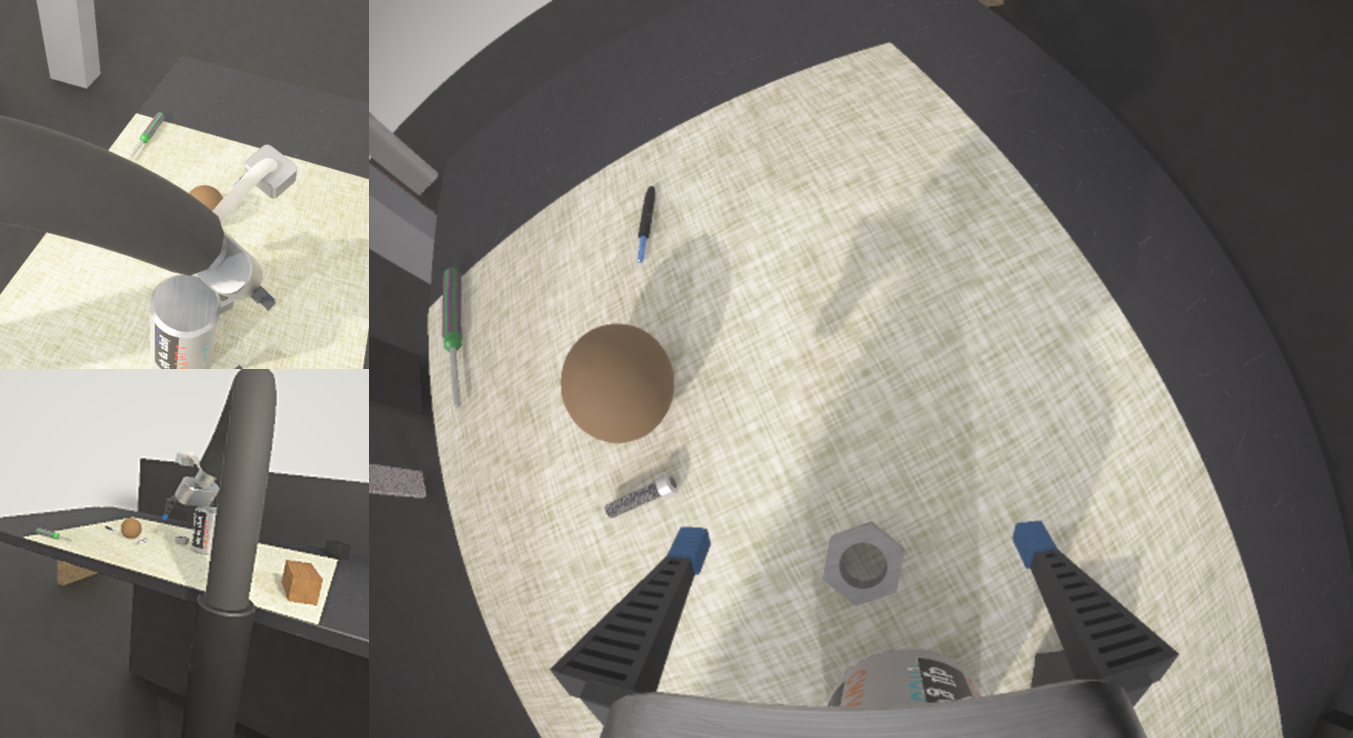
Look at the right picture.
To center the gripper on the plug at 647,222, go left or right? It's left for the plug at 647,222.
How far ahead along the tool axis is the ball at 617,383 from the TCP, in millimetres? About 46 millimetres, forward only.
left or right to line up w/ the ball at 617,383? From what I can see, left.
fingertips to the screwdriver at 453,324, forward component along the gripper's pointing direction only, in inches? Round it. About 5 inches.
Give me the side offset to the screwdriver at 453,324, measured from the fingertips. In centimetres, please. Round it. Estimate: 30 centimetres left.
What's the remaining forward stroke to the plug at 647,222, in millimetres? 146 millimetres along the approach axis.
